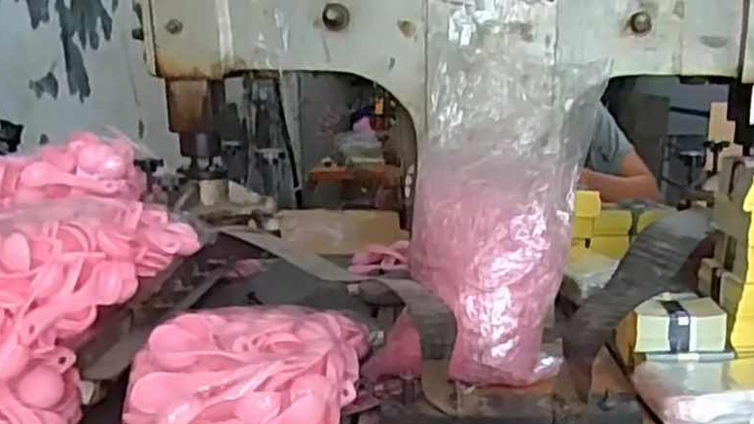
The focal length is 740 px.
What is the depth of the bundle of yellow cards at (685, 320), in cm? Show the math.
Opposite edges: (635, 324), (726, 324)
Physical span ≈ 10.0 cm
Span in the image = 726 − 635 = 91 px
Distance from the camera = focal length × physical span ÷ span in the image = 740 × 10.0 ÷ 91 = 81.3 cm
